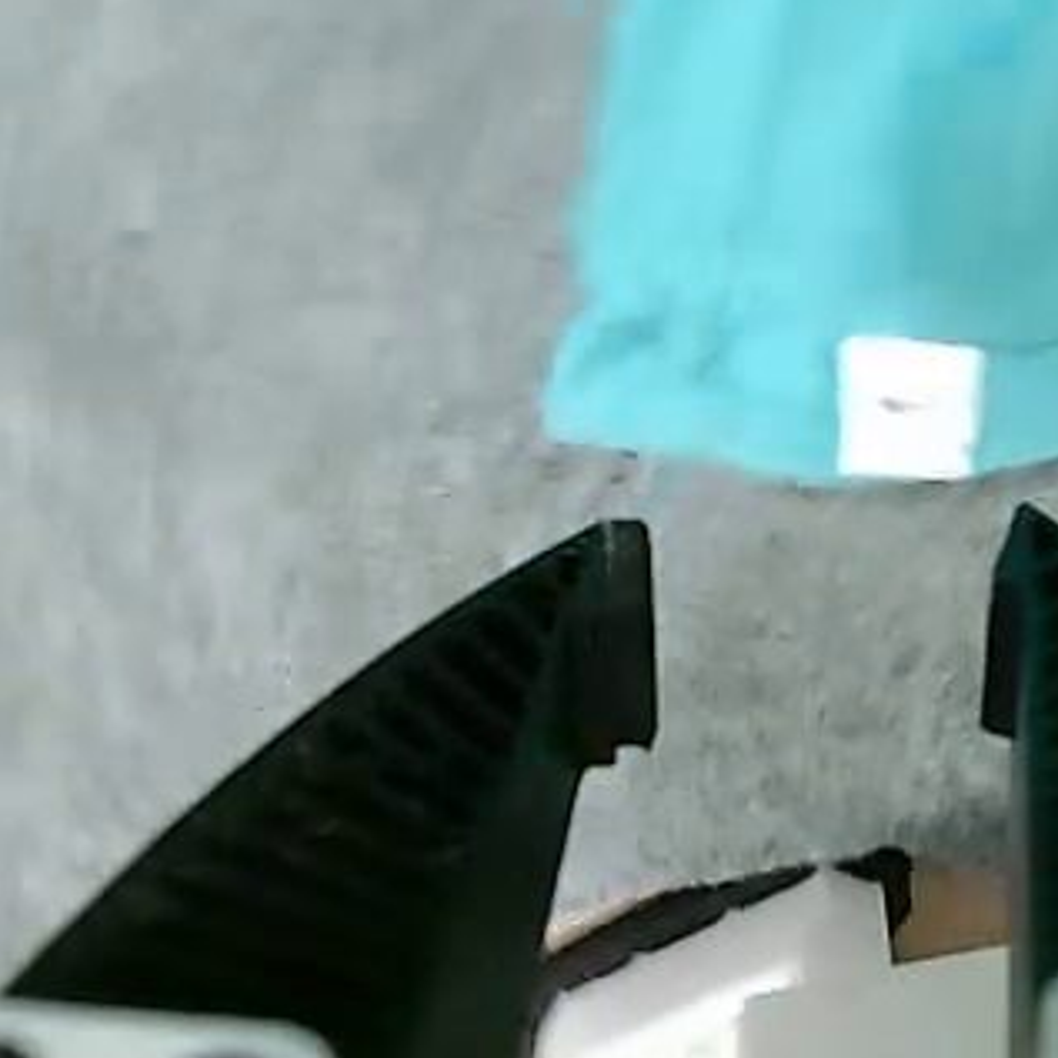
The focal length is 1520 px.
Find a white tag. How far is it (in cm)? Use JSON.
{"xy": [909, 405], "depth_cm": 19.2}
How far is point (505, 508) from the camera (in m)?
0.199
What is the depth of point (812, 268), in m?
0.186
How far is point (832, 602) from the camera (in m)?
0.203
